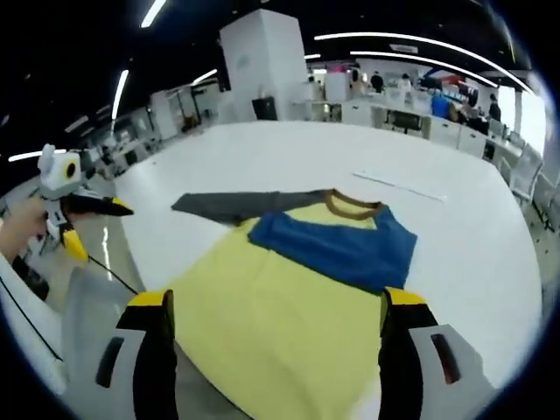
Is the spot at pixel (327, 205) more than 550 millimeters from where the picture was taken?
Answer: No.
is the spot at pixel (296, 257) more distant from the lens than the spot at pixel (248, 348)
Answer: Yes.
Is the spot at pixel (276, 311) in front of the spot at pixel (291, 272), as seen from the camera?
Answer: Yes.
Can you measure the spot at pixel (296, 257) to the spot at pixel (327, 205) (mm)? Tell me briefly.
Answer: Somewhere around 157 millimeters.
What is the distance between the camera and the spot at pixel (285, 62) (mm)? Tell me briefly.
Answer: 2319 millimeters from the camera.
